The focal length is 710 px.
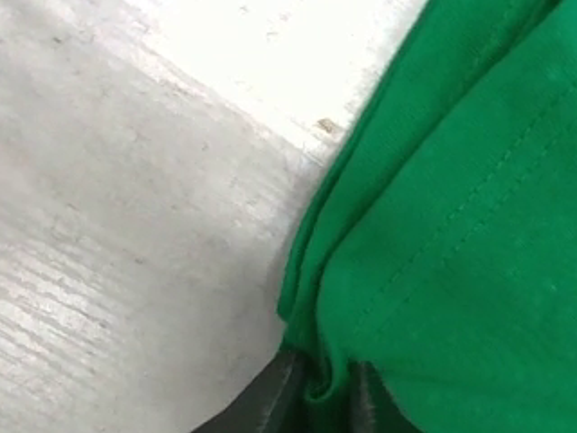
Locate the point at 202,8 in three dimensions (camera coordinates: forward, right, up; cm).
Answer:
(14.3, -1.6, 4.0)

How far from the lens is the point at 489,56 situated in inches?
5.86

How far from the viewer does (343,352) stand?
0.491ft

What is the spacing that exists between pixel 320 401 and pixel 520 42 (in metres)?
0.085

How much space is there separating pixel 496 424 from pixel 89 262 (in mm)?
96

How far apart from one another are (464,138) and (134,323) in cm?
7.8

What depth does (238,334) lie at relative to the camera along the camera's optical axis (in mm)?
150

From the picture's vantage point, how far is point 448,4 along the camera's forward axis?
0.147m

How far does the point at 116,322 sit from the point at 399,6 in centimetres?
8.6

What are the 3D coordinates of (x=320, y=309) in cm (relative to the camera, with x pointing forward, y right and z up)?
(14.6, 0.7, -1.9)

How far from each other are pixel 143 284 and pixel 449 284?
0.212 feet

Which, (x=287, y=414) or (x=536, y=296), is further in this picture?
(x=536, y=296)

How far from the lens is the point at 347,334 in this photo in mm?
149

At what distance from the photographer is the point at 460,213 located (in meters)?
0.150

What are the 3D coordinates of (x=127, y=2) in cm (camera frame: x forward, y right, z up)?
(14.1, -3.0, 4.0)

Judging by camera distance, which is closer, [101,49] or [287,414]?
[287,414]

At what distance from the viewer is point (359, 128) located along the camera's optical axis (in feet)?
0.485

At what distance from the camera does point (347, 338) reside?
149 mm

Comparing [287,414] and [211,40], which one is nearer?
[287,414]

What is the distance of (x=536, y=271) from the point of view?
0.502 ft
